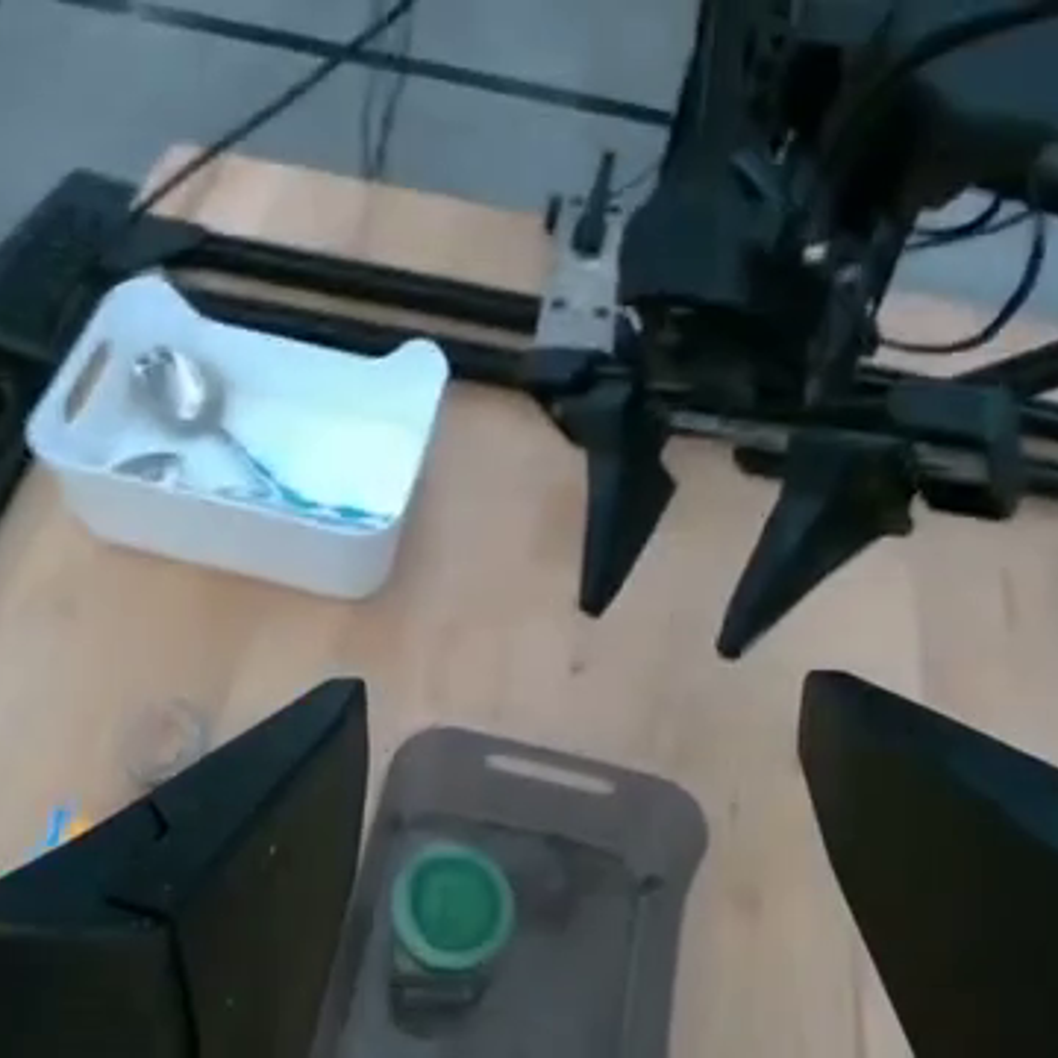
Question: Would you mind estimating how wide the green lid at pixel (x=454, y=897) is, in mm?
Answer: Around 44 millimeters.

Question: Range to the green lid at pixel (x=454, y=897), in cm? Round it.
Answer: Around 35 centimeters.

